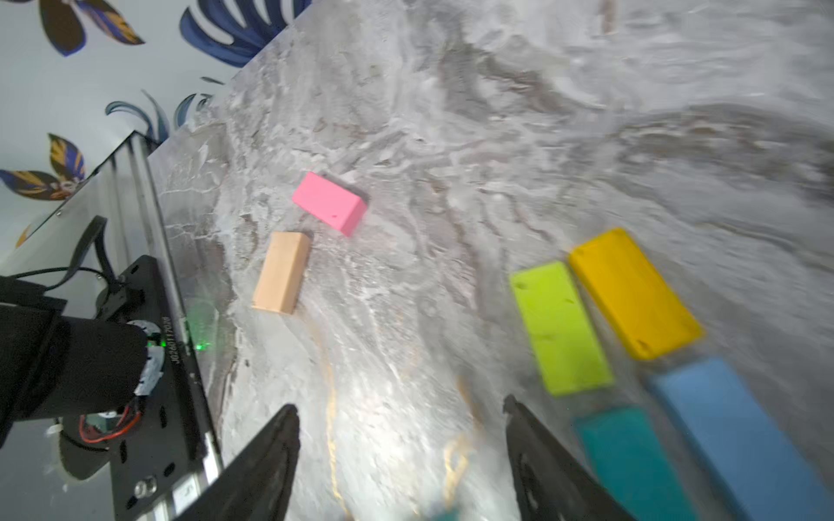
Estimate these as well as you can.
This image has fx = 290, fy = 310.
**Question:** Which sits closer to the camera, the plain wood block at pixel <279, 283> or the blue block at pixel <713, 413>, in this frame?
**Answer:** the blue block

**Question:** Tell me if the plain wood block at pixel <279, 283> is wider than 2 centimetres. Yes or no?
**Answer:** yes

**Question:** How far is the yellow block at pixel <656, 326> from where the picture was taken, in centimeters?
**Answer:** 14.3 centimetres

